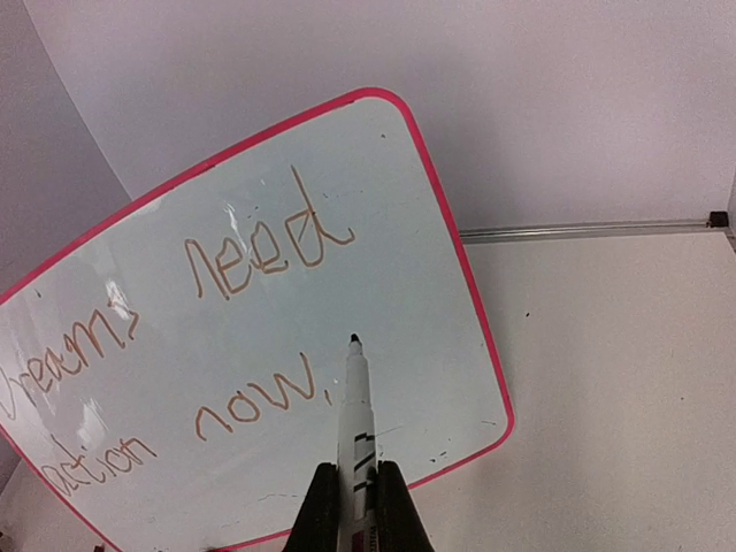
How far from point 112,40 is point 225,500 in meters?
0.750

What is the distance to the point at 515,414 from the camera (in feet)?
1.135

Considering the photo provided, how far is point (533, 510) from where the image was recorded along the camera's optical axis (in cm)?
27.2

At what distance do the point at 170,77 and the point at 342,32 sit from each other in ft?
1.059

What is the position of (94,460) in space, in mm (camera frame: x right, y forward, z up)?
(-233, 269, -160)

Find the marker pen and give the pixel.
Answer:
[354,403]

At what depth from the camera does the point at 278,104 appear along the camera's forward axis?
55.2cm

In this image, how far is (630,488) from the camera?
248 millimetres

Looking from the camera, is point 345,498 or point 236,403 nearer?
point 345,498

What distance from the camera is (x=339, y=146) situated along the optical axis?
236 millimetres

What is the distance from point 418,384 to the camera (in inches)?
11.16

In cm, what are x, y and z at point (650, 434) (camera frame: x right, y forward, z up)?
(26.2, 27.3, -14.1)

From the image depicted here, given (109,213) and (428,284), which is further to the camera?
(109,213)

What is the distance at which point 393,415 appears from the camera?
0.286m

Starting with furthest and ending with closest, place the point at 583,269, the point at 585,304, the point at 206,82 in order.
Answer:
the point at 206,82, the point at 583,269, the point at 585,304

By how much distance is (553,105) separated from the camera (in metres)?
0.425

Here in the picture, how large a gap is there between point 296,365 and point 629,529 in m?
0.300

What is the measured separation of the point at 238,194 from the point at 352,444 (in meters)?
0.184
